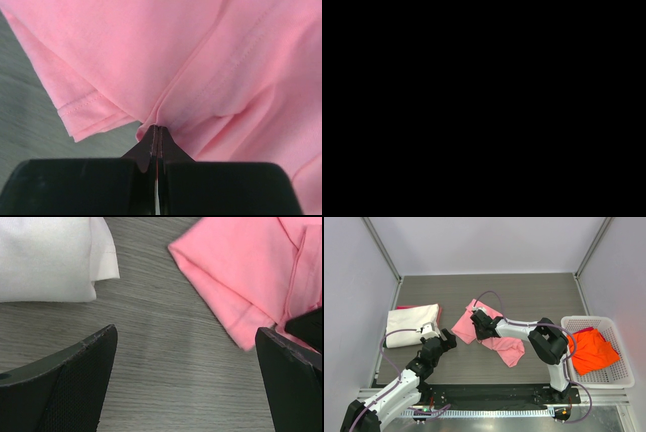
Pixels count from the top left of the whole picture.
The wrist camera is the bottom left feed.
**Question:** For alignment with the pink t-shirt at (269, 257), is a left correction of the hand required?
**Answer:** no

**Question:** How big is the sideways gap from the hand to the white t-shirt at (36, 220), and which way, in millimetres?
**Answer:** left by 77mm

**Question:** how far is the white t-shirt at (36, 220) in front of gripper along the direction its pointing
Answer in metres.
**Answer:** 0.031m

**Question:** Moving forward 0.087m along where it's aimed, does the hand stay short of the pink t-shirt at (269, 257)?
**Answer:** yes

